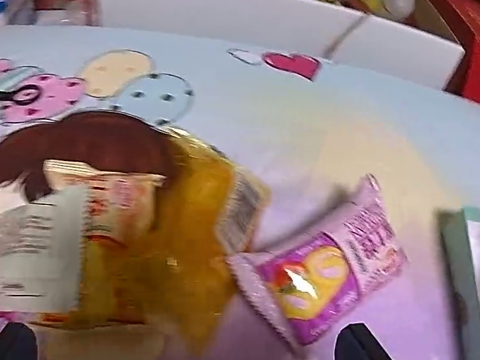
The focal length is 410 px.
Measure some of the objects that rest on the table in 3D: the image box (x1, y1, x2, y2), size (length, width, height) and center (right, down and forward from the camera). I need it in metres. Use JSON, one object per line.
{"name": "yellow snack package", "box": [125, 129, 269, 353], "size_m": [0.103, 0.059, 0.044], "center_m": [-0.024, 0.027, 0.207]}
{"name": "purple snack package", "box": [227, 175, 407, 351], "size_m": [0.100, 0.054, 0.039], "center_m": [0.048, 0.046, 0.212]}

